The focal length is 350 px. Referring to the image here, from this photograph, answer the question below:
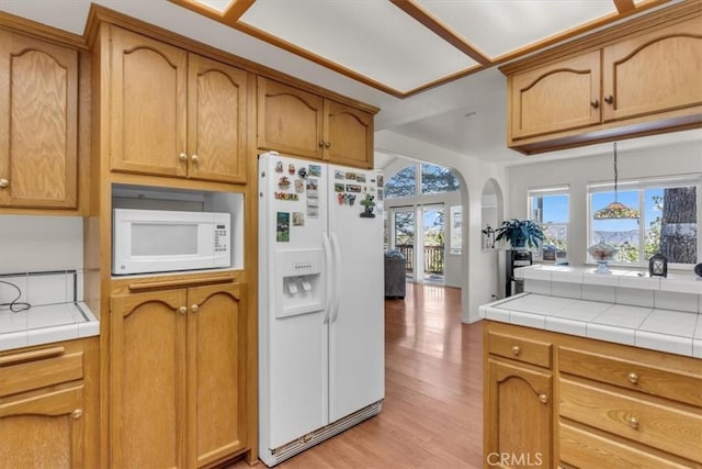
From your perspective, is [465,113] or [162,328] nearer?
[162,328]

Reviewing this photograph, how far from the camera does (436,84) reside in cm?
225

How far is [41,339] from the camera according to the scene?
56.5 inches

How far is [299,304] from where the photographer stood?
6.91 feet

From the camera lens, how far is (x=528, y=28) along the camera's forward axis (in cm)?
168

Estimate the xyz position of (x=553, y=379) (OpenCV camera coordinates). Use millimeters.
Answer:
(910, 651, 1592)

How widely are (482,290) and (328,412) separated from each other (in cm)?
385

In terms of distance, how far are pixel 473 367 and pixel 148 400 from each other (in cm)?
279

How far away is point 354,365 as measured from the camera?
7.79 feet

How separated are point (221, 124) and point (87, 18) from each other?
0.69m

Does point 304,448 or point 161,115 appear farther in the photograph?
point 304,448

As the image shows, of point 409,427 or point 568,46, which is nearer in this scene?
point 568,46

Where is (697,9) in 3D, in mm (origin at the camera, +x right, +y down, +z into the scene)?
(1476, -959, 1510)

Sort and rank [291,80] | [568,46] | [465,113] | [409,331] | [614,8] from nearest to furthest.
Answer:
[614,8] → [568,46] → [291,80] → [465,113] → [409,331]

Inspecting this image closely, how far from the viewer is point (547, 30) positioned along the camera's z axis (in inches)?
67.2

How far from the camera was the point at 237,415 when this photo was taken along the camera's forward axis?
1.98 metres

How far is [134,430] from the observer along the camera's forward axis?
5.39 ft

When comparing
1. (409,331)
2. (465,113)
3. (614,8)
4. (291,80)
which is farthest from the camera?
(409,331)

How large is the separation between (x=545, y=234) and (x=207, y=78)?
20.3ft

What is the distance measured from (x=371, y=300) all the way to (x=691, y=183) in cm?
524

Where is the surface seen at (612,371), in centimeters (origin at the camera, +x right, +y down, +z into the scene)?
(106, 56, 143)

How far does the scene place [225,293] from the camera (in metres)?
1.94

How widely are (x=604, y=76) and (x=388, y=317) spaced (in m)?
4.24
